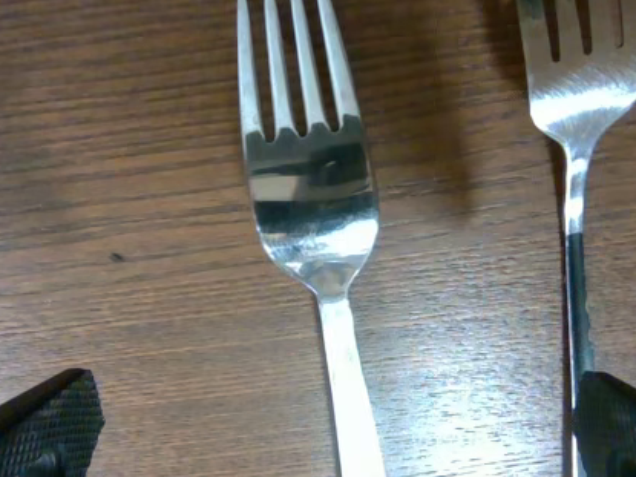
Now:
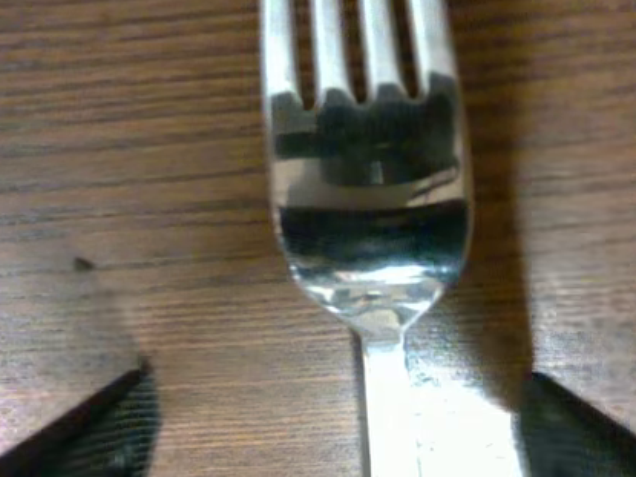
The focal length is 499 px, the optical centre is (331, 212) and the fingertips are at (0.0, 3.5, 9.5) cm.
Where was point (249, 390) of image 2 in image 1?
[239, 348]
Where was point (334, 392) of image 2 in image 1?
[303, 347]
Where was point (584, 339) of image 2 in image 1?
[482, 297]
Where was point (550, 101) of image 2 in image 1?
[434, 129]
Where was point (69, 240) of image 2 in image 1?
[107, 240]
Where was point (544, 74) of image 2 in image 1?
[428, 111]
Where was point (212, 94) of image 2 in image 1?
[207, 134]
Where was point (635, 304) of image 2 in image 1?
[514, 268]
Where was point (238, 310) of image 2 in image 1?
[230, 286]
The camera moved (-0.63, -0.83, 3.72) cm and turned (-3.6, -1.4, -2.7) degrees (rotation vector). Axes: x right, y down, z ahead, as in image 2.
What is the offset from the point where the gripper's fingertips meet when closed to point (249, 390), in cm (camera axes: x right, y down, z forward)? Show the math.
In image 1: (239, 348)
Lens distortion: small
With the camera's turn undone = (239, 348) rotated by (3.6, 1.4, 2.7) degrees = (247, 310)
Parallax in y = 310 - 390 = -80 px
Pixels from centre = 310 - 212 = 98 px
Depth = (focal length × move down - pixels from centre × move ahead) / parallax = (499 × (-0.83) - 98 × 3.72) / (-80) = (-414.17 - 364.56) / (-80) = -778.73 / (-80) = 9.7 cm
Right of the camera = (x - centre x) × depth / focal length = (249 - 331) × 9.7 / 499 = -1.6 cm
Down from the camera = (y - centre y) × depth / focal length = (390 - 212) × 9.7 / 499 = 3.5 cm
Offset = (right, down, depth) - fingertips = (-1.6, 3.5, 9.7) - (0.0, 3.5, 9.5) = (-1.6, 0.0, 0.2) cm
Between the fingers? yes
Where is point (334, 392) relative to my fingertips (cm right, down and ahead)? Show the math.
In image 1: (303, 347)
Lens distortion: small
With the camera's turn undone = (303, 347) rotated by (3.6, 1.4, 2.7) degrees = (310, 313)
Parallax in y = 313 - 392 = -79 px
Pixels from centre = 313 - 212 = 101 px
Depth = (focal length × move down - pixels from centre × move ahead) / parallax = (499 × (-0.83) - 101 × 3.72) / (-79) = (-414.17 - 375.72) / (-79) = -789.89 / (-79) = 10.0 cm
Right of the camera = (x - centre x) × depth / focal length = (334 - 331) × 10.0 / 499 = 0.1 cm
Down from the camera = (y - centre y) × depth / focal length = (392 - 212) × 10.0 / 499 = 3.6 cm
Offset = (right, down, depth) - fingertips = (0.1, 3.6, 10.0) - (0.0, 3.5, 9.5) = (0.1, 0.1, 0.5) cm
Between the fingers? yes
